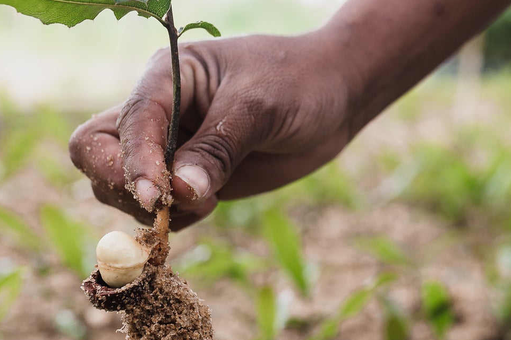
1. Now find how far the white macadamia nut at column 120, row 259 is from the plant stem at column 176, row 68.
Roughly 7.9 cm.
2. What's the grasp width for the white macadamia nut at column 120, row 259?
That'd be about 2.1 cm.
